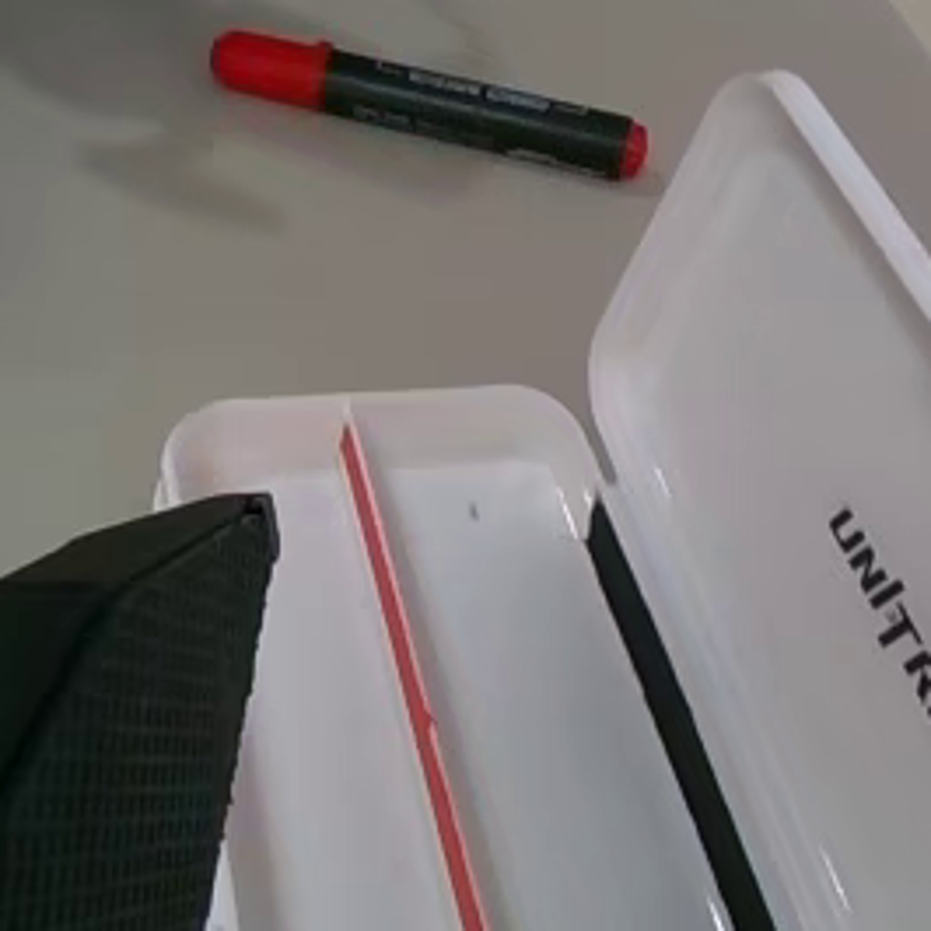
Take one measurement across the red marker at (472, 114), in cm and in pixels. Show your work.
True size ≈ 12.0 cm
Endpoints: (211, 52), (647, 156)
Size in pixels = sqrt((647 - 211)^2 + (156 - 52)^2) = 448 px
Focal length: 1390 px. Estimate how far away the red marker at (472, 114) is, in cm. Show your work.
Depth = focal length * true size / size in pixels = 1390 * 12.0 / 448 = 37.2 cm
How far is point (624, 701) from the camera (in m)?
0.265
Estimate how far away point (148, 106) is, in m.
0.361
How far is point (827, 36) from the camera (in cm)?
50.5
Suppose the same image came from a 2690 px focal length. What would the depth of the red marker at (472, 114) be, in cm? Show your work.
Depth = focal length * true size / size in pixels = 2690 * 12.0 / 448 = 72.1 cm
